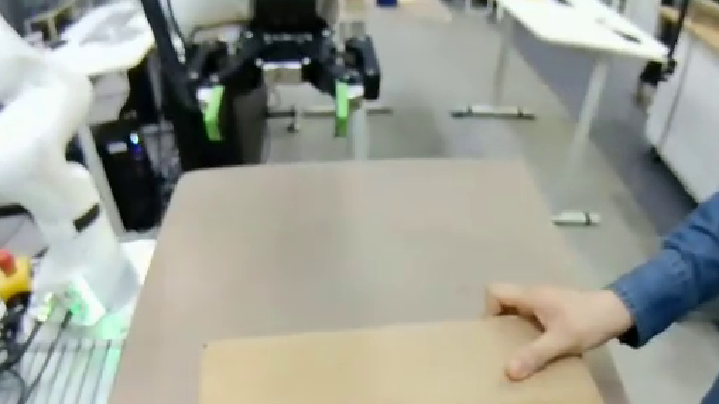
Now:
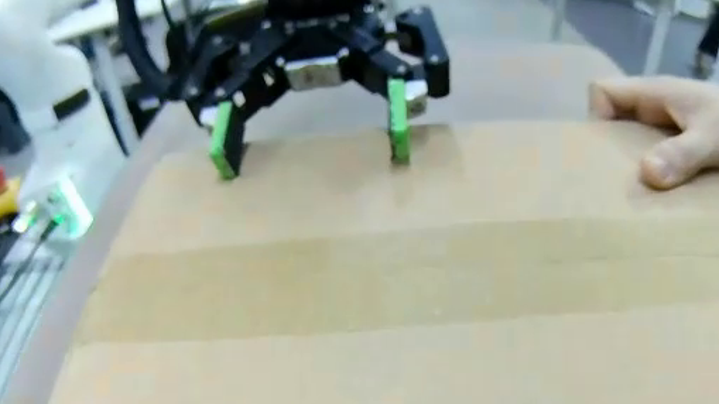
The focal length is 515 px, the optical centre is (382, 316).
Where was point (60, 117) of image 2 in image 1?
[78, 230]
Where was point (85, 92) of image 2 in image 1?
[97, 206]
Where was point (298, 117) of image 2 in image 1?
[276, 246]
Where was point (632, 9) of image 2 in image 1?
hidden
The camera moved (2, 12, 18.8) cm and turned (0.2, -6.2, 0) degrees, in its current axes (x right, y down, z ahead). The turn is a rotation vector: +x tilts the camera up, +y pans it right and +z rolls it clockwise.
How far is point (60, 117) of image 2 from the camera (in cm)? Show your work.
Match in image 1: (78, 230)
Lens distortion: too large to triangulate
Depth by eye: about 50.9 cm
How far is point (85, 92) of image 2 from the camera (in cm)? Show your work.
Match in image 1: (97, 206)
Lens distortion: too large to triangulate
Depth by eye: about 51.9 cm
